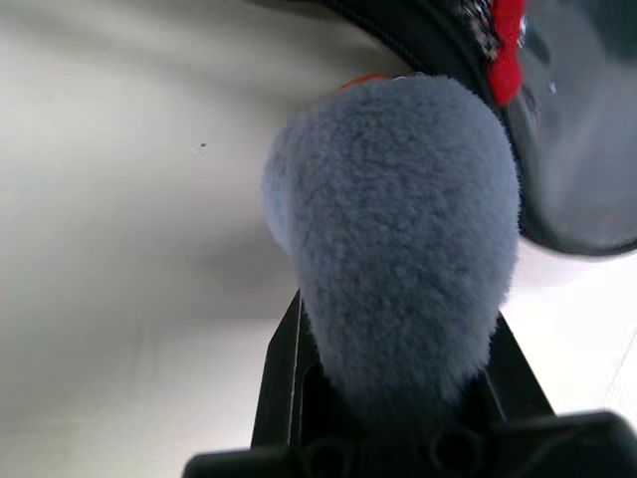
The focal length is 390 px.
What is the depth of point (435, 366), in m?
0.055
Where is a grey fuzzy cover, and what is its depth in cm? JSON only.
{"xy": [398, 229], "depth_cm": 5.4}
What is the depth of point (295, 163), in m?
0.061
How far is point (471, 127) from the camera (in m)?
0.059
